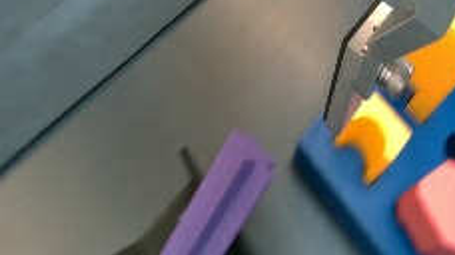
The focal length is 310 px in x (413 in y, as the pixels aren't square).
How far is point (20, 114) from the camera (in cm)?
35.2
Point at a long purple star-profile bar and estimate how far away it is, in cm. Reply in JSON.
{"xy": [242, 170], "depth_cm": 23.5}
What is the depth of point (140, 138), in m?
0.368
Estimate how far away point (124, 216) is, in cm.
33.6
